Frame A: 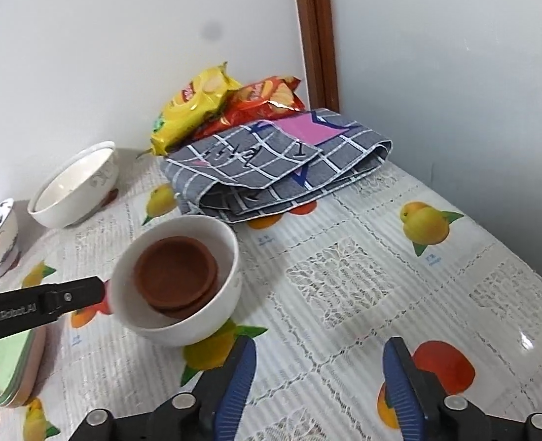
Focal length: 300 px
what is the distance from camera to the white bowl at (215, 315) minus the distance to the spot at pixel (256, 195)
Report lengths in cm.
-13.2
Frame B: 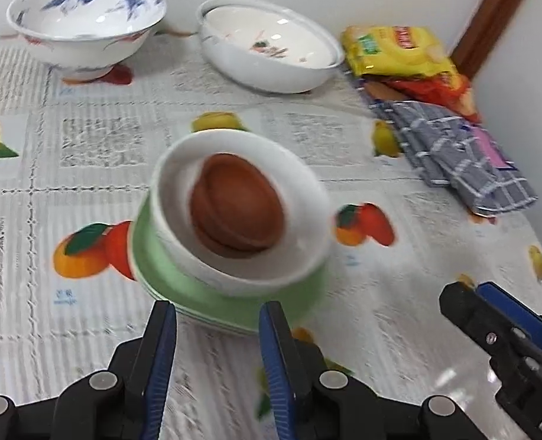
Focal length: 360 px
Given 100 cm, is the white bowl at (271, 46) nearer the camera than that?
yep
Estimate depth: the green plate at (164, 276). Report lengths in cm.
21.8
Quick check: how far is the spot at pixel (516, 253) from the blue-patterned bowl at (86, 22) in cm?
68.5
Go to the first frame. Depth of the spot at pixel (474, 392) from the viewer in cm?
15.9
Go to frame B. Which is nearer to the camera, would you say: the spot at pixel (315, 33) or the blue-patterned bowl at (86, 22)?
blue-patterned bowl at (86, 22)
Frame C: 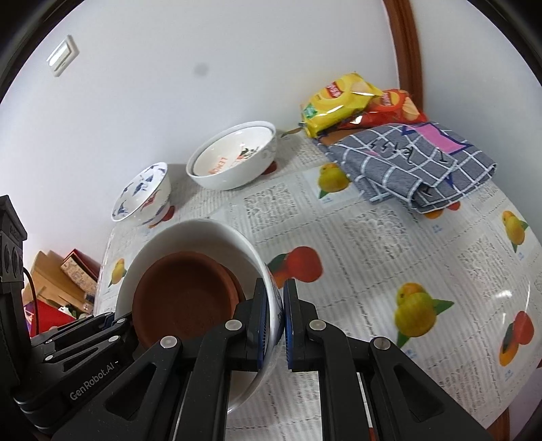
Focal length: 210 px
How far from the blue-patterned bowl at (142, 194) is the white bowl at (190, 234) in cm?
44.6
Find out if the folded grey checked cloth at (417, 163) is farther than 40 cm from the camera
nope
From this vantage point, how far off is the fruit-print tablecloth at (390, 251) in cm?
23.2
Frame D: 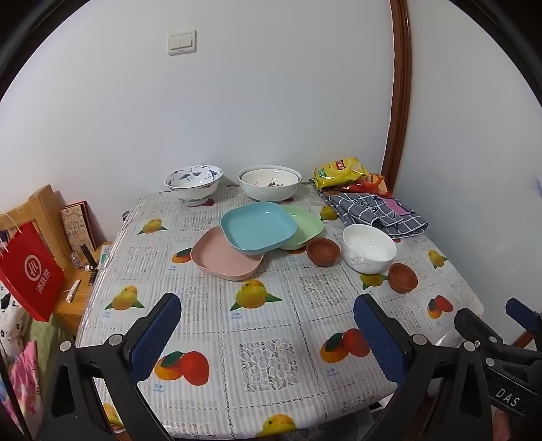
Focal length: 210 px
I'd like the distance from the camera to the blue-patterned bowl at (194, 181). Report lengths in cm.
64.5
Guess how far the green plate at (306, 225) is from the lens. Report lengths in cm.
52.1
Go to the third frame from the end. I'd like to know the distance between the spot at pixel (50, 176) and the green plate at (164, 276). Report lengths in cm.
14.8
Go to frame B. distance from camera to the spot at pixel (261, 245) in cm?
23.1
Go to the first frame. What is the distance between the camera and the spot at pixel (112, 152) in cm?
44.5
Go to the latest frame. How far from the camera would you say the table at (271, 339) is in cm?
28.5
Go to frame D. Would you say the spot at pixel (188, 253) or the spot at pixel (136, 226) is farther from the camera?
spot at pixel (136, 226)
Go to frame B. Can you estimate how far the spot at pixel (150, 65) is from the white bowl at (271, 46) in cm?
19.0
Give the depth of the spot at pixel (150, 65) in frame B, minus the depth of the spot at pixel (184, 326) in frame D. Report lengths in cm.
11.0
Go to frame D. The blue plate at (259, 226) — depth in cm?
44.9
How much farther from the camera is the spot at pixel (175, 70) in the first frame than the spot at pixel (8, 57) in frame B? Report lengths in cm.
21.0
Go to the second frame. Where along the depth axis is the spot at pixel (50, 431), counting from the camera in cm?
5.7
